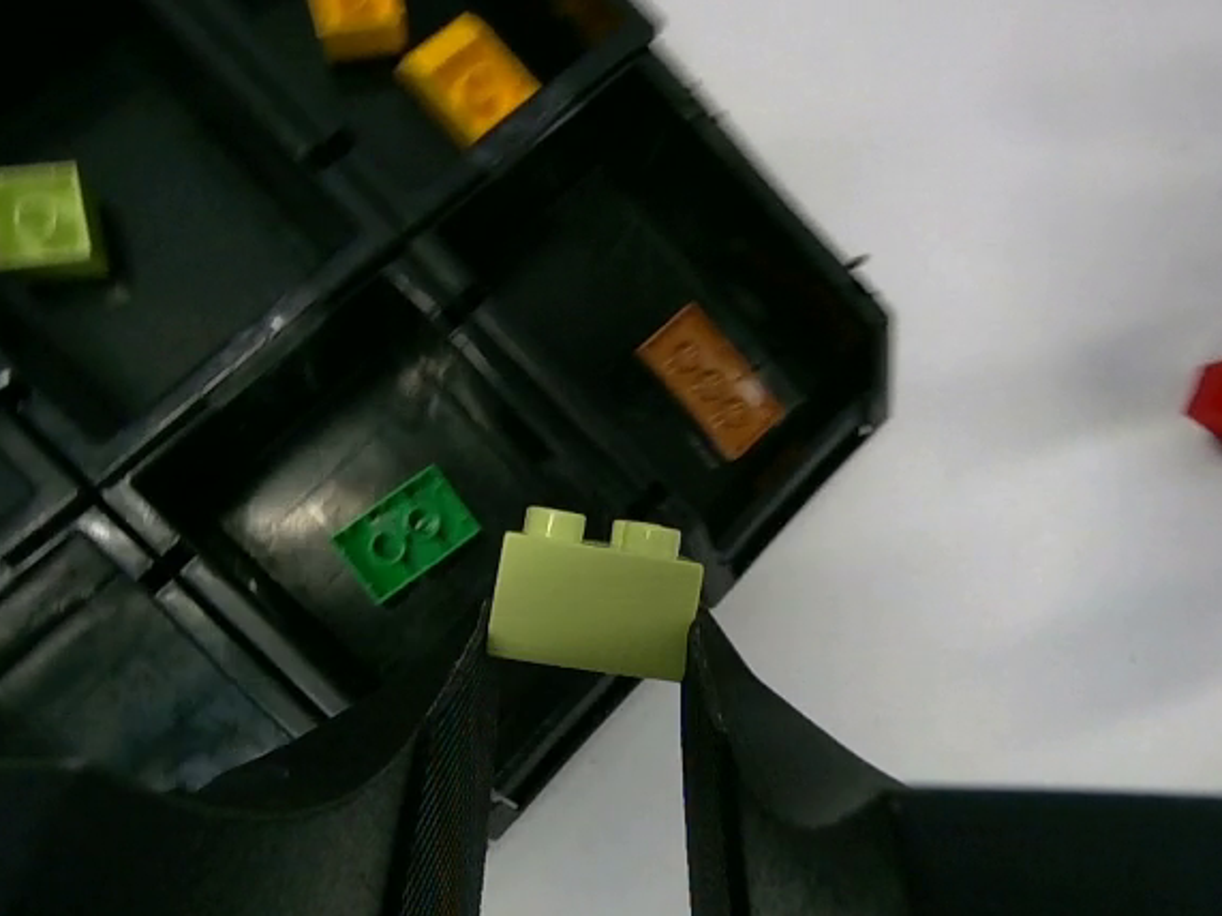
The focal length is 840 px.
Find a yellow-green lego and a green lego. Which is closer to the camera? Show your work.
Yellow-green lego: at (611, 608), depth ≈ 12.5 cm
Green lego: at (420, 523), depth ≈ 31.1 cm
Comparison: 12.5 < 31.1
Closer to the camera: yellow-green lego
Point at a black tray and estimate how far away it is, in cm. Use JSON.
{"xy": [225, 225], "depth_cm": 31.5}
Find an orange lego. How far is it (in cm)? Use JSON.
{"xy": [463, 73], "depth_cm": 32.3}
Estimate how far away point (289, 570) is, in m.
0.314
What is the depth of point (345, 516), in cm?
32.1
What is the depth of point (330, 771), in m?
0.076
